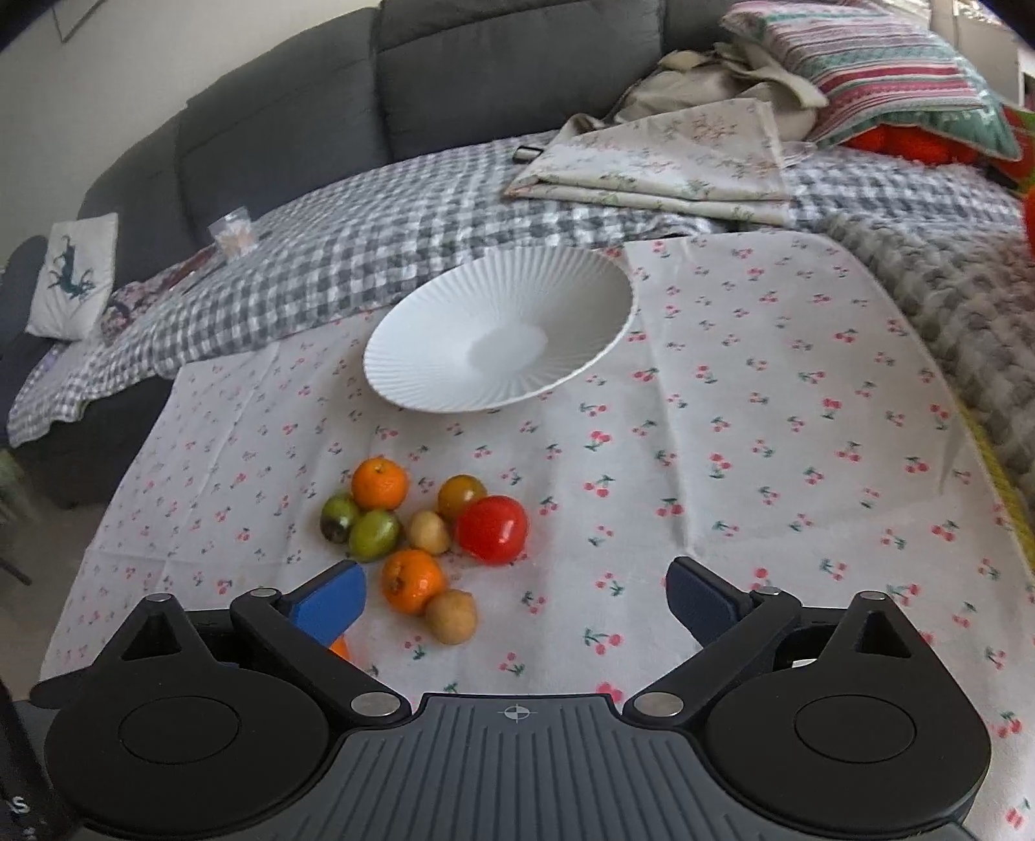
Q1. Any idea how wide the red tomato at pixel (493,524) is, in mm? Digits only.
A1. 36

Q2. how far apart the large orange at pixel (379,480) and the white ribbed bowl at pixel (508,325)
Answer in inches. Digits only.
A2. 7.3

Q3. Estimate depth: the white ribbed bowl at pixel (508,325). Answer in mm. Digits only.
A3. 406

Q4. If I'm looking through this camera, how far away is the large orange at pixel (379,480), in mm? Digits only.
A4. 293

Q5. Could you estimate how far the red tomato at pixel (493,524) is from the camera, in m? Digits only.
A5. 0.249

